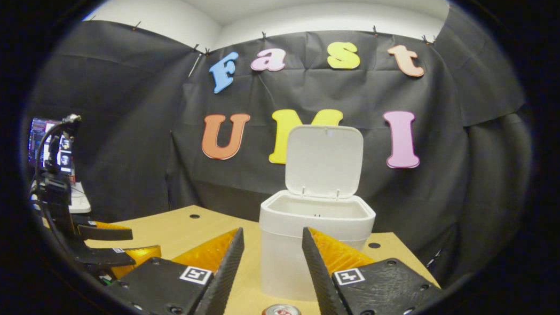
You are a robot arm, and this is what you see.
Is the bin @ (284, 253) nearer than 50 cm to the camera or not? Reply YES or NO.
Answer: YES
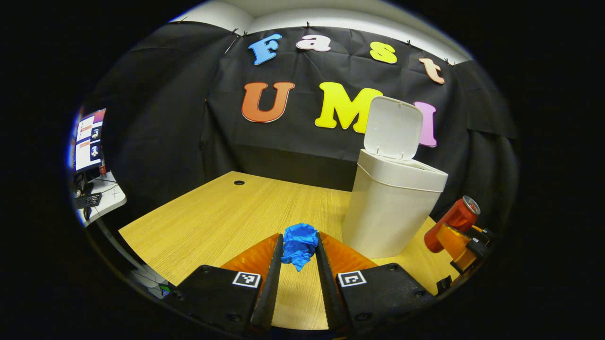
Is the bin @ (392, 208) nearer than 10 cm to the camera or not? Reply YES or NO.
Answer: NO
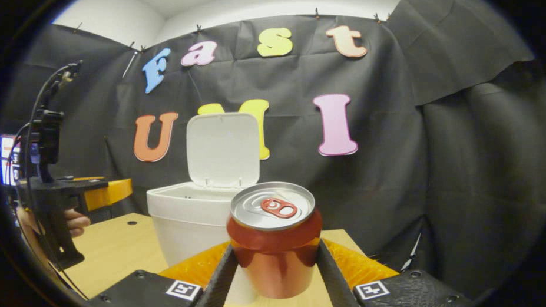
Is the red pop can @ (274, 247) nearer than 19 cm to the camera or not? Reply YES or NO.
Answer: YES
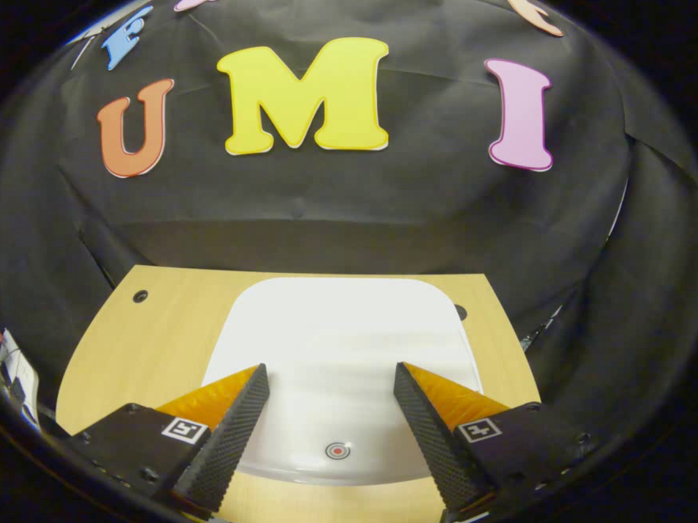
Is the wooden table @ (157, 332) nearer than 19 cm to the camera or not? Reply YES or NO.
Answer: NO
